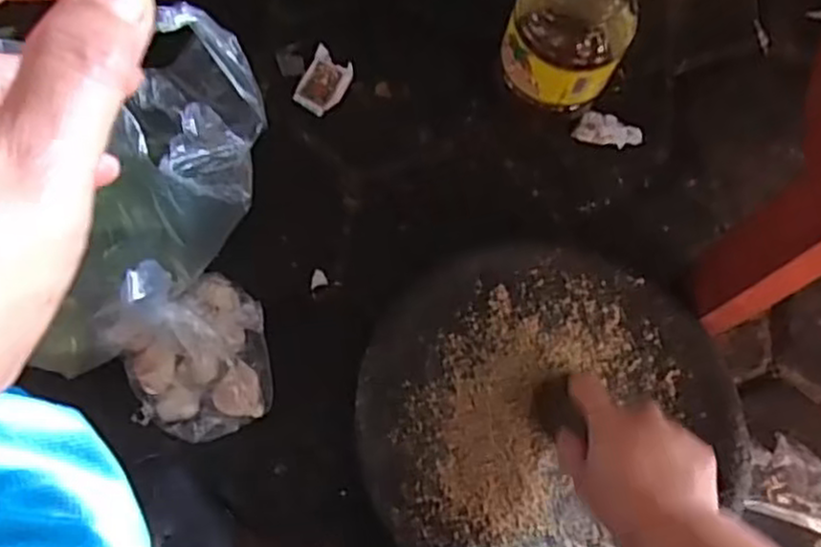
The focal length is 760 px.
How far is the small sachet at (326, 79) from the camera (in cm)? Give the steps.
Opposite edges: (350, 62), (319, 117)
Real size ≈ 6.1 cm
Size in the image = √((350 - 319)² + (117 - 62)²) = 63 px
Distance = focal length × real size / size in the image = 760 × 6.1 / 63 = 73.6 cm
